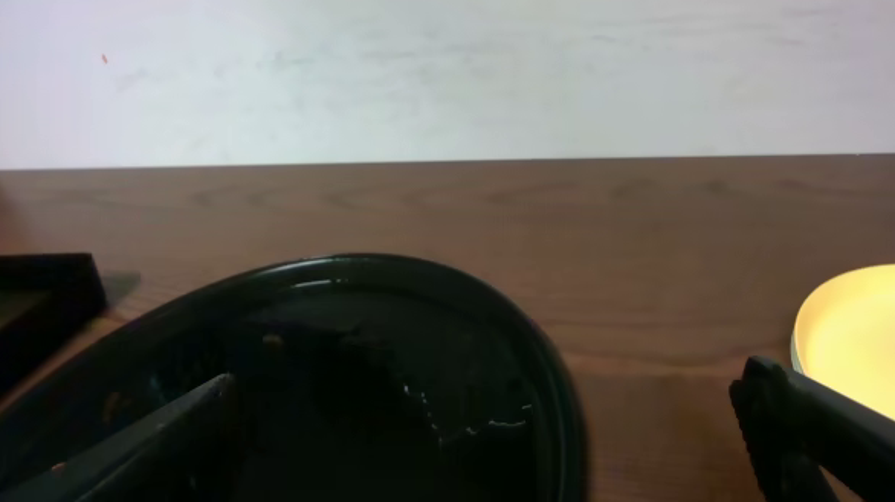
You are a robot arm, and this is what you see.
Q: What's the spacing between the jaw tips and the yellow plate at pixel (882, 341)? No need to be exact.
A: 0.34 meters
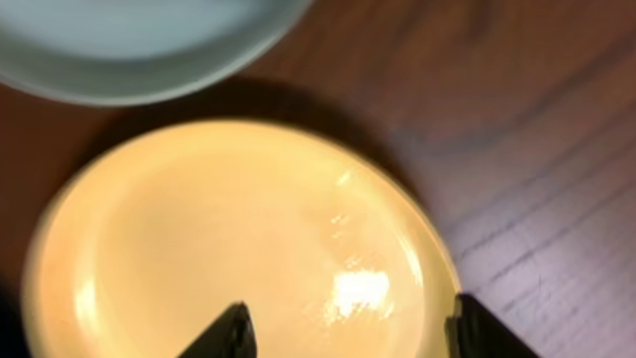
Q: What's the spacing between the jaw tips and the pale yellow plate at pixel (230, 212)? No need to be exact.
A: 0.12 meters
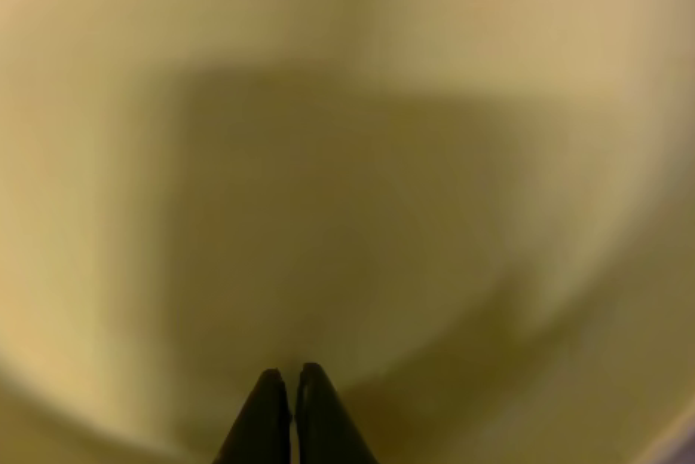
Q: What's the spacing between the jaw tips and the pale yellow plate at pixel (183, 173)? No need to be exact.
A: 0.05 meters
